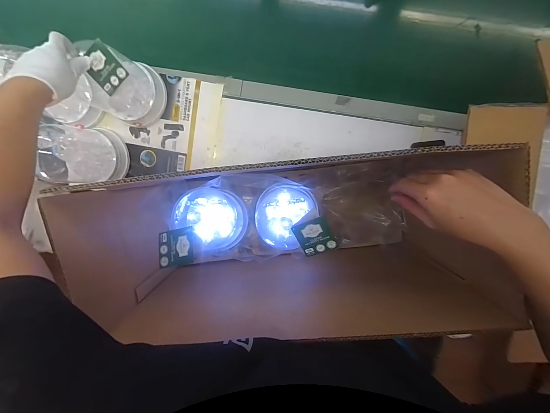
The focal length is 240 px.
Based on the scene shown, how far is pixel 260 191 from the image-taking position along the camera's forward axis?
589 millimetres

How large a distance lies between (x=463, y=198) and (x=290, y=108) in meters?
0.454

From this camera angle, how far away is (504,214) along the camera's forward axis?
24.1cm

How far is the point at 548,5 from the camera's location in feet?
2.777

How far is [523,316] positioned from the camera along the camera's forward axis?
284mm

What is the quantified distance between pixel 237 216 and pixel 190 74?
38.3 centimetres

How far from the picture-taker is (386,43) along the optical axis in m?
0.867

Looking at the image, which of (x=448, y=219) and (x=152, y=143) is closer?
(x=448, y=219)

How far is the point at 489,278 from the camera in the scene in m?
0.338

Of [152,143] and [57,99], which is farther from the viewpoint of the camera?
[152,143]

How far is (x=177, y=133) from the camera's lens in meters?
0.634

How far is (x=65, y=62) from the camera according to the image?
38.7 cm

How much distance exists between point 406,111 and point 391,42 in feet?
1.420

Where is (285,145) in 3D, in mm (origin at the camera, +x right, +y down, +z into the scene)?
(26, -156, 620)

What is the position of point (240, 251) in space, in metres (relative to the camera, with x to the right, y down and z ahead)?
(-0.084, 0.110, 0.580)

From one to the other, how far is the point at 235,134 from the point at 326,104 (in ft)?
0.809

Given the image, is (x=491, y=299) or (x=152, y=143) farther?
(x=152, y=143)

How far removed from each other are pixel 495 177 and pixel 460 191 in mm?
82

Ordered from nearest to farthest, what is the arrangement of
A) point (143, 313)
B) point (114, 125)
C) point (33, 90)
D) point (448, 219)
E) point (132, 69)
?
1. point (448, 219)
2. point (33, 90)
3. point (143, 313)
4. point (132, 69)
5. point (114, 125)

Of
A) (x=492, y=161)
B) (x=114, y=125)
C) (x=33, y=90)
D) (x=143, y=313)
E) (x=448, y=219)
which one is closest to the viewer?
(x=448, y=219)

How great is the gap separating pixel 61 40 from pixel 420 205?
23.81 inches

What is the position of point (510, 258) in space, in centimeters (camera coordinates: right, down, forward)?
(24.0, 5.3, 24.4)

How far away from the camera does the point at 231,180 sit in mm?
566
